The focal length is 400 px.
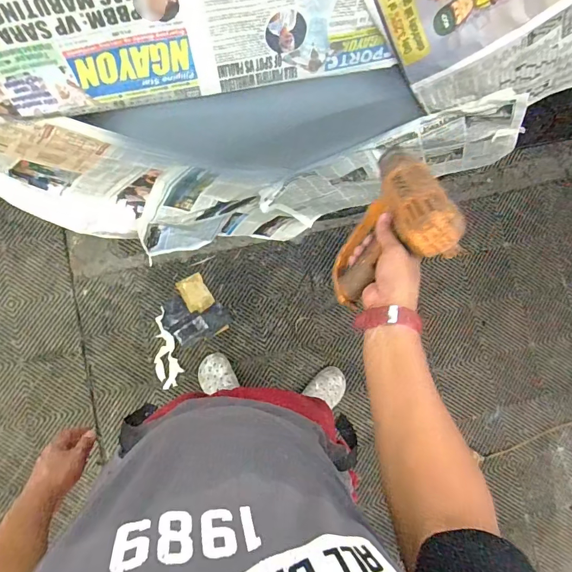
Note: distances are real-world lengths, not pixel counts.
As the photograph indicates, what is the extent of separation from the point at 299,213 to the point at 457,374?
36.21 inches

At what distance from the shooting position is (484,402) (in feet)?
4.848

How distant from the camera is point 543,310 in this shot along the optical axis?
1.539 metres

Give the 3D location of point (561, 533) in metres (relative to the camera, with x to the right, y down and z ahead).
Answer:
(1.029, 0.922, 1.485)

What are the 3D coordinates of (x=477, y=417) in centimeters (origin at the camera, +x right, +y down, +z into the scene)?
(70.6, 48.5, 146.9)

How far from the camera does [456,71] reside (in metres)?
0.561

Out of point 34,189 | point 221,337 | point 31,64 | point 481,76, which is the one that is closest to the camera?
point 31,64

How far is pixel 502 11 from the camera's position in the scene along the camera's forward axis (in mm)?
496

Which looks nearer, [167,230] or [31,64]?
[31,64]

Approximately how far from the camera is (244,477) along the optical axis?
33.8 cm

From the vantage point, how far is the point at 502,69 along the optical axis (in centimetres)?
58.5

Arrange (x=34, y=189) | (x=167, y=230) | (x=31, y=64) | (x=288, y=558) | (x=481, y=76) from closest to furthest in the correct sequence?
(x=288, y=558) < (x=31, y=64) < (x=481, y=76) < (x=34, y=189) < (x=167, y=230)

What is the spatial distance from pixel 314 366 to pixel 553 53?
111.2 cm

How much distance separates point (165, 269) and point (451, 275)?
1.044 meters

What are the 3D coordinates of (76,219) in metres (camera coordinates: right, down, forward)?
(-0.402, -0.128, 0.766)

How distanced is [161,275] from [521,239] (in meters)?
1.390

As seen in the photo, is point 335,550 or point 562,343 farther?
point 562,343

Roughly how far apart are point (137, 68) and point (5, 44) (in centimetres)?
12.7

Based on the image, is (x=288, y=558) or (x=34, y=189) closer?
(x=288, y=558)

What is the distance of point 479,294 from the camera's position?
1.496m

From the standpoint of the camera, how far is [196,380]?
1.384m

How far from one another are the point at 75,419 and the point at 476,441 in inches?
55.97

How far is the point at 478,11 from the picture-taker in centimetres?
49.5
